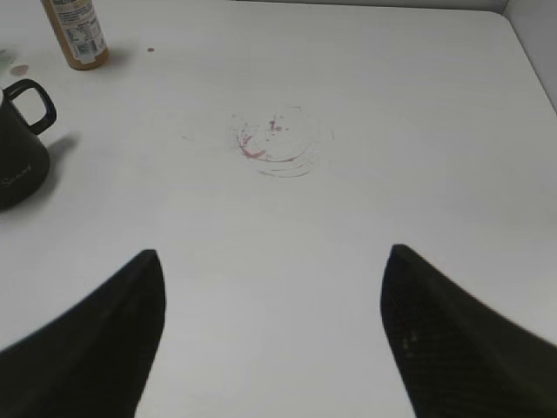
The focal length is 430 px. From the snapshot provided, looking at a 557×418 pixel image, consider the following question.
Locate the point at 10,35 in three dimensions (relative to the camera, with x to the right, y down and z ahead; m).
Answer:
(-0.361, -0.211, 0.574)

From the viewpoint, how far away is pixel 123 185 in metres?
0.41

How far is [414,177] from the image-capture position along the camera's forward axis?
0.42 meters

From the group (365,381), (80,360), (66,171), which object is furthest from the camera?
(66,171)

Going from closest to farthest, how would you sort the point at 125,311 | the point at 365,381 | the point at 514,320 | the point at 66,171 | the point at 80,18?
the point at 125,311, the point at 365,381, the point at 514,320, the point at 66,171, the point at 80,18

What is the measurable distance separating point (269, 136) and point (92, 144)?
0.605ft

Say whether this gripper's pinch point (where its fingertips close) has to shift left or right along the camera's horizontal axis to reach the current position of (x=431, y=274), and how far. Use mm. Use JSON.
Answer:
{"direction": "right", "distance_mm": 37}

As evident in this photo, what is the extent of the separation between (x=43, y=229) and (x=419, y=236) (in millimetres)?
333

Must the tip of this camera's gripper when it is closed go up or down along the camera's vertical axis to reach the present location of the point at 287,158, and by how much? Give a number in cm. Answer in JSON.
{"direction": "up", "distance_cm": 6.1}

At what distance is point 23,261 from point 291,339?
0.766ft

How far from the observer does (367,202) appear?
0.40 metres

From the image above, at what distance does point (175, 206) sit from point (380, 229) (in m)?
0.19

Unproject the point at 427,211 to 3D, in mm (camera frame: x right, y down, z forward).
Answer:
(137, 17, 396)

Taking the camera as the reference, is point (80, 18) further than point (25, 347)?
Yes

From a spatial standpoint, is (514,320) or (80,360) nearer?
(80,360)

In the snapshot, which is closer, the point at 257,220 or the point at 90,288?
the point at 90,288

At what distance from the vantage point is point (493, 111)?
1.591 feet

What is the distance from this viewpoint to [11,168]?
0.37 meters

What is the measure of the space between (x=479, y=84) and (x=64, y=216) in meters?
0.48

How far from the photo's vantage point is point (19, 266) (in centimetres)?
35.9

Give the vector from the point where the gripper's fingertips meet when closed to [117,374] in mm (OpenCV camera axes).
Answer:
(-32, 12, -33)

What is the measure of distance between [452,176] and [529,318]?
0.15 metres

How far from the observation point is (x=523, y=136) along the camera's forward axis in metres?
0.46

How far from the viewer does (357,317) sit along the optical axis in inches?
13.09

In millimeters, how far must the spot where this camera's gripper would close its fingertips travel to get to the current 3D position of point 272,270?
239

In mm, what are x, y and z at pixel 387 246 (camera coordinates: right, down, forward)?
(94, 46, 373)

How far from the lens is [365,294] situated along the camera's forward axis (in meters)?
0.34
